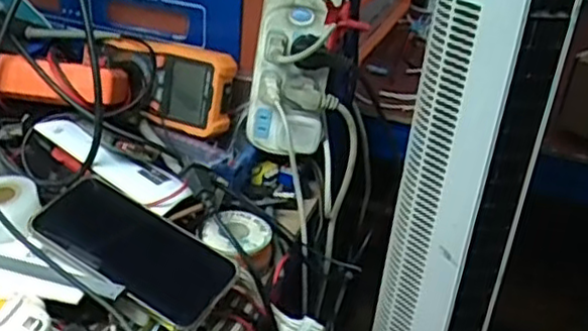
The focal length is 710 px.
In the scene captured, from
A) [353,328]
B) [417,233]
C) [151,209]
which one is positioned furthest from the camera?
[353,328]

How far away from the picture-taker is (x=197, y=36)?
0.73 m

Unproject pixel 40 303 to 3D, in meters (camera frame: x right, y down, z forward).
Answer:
(-0.183, 0.099, 0.511)

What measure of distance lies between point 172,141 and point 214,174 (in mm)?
66

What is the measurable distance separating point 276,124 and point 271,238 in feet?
0.37

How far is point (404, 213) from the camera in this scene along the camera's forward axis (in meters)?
0.76

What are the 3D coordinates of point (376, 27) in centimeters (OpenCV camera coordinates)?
(12.5, -20.8, 108.0)

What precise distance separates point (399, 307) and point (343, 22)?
33.0 cm

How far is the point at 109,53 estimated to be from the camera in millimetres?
724

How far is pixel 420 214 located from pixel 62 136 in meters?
0.37

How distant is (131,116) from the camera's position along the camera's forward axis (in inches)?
27.81

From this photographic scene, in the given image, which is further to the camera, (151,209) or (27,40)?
(27,40)

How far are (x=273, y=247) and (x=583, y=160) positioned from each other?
0.36m

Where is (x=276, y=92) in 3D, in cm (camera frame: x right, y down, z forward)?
(-1.6, -6.8, 66.4)

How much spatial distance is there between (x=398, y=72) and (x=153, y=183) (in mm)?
419

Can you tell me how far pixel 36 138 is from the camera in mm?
637

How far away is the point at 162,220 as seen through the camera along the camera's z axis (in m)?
0.59

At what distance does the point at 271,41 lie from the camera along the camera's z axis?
660 millimetres

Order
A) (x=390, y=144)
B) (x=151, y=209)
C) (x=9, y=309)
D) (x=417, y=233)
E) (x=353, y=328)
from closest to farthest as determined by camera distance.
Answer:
(x=9, y=309), (x=151, y=209), (x=417, y=233), (x=390, y=144), (x=353, y=328)

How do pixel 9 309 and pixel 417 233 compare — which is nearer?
pixel 9 309

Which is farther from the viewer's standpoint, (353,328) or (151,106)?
(353,328)

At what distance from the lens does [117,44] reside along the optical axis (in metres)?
0.71

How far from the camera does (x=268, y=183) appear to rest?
77.4 cm
